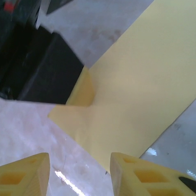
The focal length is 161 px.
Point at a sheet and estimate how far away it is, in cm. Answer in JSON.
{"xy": [144, 81], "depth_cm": 18.2}
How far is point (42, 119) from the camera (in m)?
0.227
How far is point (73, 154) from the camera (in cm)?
19.1
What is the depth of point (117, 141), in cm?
17.4
